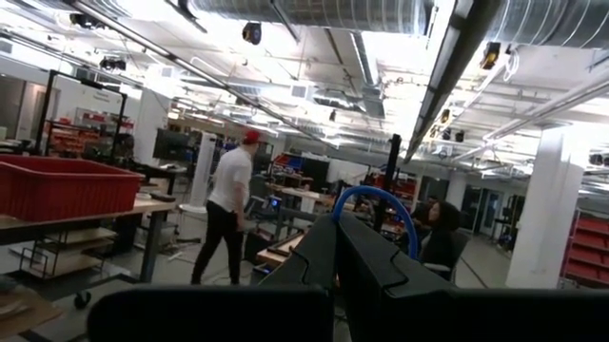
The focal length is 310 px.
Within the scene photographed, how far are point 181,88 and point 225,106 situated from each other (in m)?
0.855

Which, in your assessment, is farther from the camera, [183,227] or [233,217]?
[183,227]

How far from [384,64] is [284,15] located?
6.083ft

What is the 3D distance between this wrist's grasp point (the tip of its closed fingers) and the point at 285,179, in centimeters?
567.2

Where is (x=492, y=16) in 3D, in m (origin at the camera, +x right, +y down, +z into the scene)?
(0.936, -0.790, 1.532)

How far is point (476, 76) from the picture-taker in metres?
3.921

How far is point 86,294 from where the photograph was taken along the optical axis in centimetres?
245.9

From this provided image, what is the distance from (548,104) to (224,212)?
164.02 inches

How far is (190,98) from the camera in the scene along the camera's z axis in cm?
581.8

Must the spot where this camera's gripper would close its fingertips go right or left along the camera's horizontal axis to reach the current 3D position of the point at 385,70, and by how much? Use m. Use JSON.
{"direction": "right", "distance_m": 1.112}

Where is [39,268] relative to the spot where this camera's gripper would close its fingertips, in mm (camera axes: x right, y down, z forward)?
(-1715, 588, 1839)

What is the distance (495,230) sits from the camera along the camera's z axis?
18.090ft

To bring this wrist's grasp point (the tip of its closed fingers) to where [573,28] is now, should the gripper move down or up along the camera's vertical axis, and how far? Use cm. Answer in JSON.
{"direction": "up", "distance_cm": 99.9}

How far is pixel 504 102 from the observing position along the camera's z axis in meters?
4.588

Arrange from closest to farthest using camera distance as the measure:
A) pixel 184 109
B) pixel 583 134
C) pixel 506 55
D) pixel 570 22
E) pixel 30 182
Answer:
1. pixel 30 182
2. pixel 570 22
3. pixel 506 55
4. pixel 583 134
5. pixel 184 109

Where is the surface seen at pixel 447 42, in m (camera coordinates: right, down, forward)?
(0.879, -0.817, 1.901)

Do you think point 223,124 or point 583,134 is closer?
point 583,134

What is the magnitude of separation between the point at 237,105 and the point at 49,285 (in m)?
4.600

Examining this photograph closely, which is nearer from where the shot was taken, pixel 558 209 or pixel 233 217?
pixel 233 217

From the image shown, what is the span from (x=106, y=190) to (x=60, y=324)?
1.333m

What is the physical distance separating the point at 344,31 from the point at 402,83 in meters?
1.214

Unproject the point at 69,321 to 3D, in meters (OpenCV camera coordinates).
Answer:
(-1.674, 1.051, 2.159)

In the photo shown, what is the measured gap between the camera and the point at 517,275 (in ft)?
15.201

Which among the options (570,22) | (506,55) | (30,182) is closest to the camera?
(30,182)

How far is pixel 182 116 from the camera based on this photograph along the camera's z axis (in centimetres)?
573.1

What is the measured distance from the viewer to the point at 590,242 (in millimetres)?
4459

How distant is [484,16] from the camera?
1509 mm
